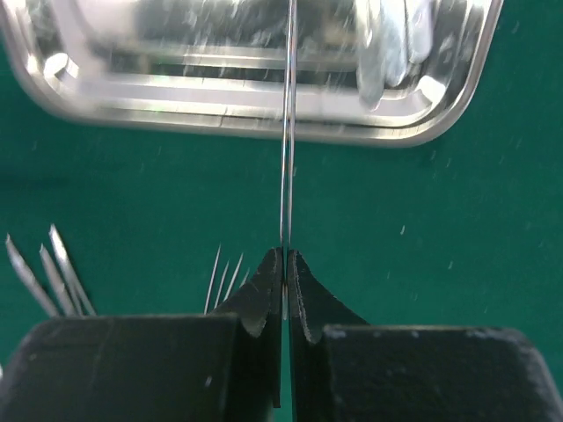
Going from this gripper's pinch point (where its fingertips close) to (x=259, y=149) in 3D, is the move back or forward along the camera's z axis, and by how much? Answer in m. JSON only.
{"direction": "forward", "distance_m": 0.054}

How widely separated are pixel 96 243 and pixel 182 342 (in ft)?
0.872

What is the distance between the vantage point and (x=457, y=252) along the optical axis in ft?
0.710

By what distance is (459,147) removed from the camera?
0.185 m

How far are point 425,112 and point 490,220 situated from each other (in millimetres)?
79

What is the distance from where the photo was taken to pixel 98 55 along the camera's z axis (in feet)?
0.620

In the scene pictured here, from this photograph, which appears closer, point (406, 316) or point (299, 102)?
point (299, 102)

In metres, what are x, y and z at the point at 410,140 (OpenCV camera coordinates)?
(0.064, -0.040, 0.181)

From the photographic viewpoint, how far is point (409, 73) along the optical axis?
16.8cm

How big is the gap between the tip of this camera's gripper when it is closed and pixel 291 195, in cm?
7.1

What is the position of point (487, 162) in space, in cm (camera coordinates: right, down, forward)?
(10.8, -3.0, 18.6)

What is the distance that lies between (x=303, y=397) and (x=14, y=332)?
1.302 feet

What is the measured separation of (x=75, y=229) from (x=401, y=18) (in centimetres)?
25.5

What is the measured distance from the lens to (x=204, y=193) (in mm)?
224

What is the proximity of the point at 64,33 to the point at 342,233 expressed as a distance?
19.5 centimetres

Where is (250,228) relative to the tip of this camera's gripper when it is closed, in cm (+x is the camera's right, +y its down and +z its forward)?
(-2.4, -1.0, 8.2)

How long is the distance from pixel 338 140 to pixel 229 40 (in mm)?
76

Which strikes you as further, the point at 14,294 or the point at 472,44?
the point at 14,294

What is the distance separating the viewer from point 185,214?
0.235m

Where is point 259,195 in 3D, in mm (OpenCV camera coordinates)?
(-18, -13, 219)

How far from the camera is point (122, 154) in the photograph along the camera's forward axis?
0.219 meters

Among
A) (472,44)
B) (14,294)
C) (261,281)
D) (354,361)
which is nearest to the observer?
(354,361)

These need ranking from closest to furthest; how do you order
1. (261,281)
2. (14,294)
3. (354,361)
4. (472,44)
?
1. (354,361)
2. (261,281)
3. (472,44)
4. (14,294)

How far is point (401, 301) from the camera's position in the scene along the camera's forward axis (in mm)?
242

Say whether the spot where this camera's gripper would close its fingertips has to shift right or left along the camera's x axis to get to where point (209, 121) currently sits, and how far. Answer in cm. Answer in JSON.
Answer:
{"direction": "left", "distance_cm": 4.4}

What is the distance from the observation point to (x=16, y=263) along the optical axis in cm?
28.8
